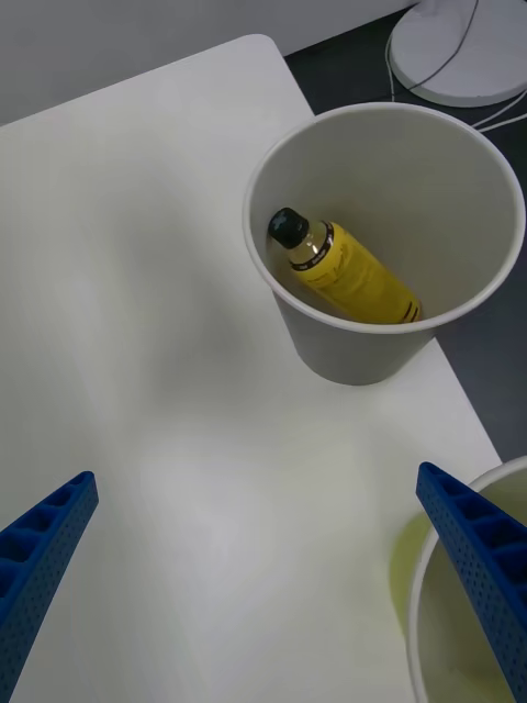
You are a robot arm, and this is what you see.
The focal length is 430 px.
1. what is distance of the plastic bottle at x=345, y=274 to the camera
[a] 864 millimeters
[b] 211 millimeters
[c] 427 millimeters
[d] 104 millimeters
c
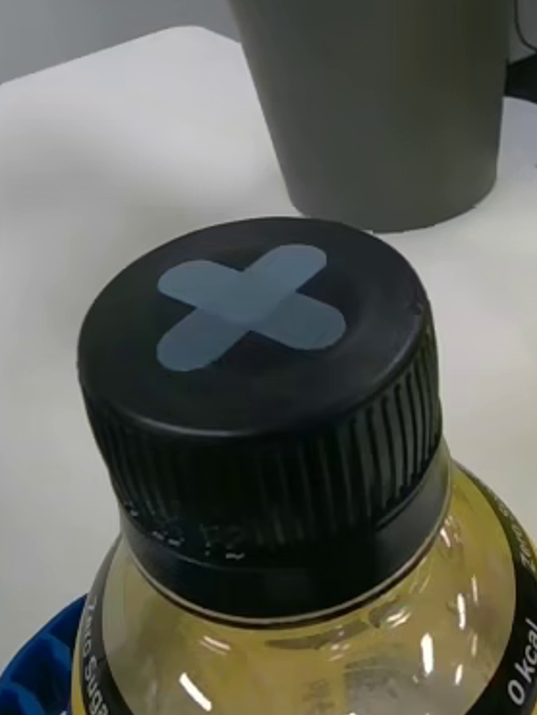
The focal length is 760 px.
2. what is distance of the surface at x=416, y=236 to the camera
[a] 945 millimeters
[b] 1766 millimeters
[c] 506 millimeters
c
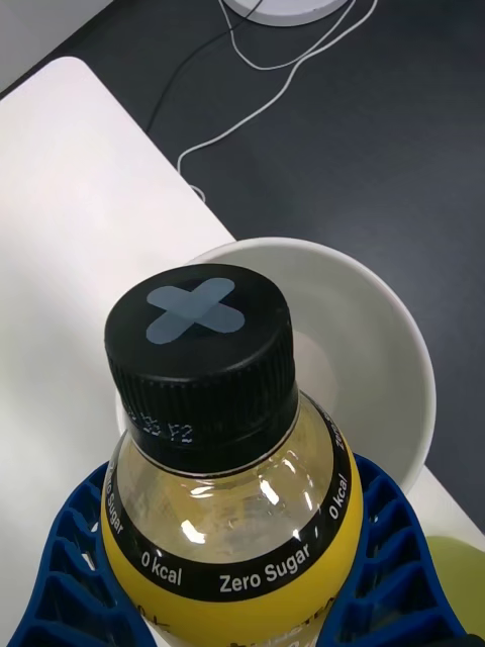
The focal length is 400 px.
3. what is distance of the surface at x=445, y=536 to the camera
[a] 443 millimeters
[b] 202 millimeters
a
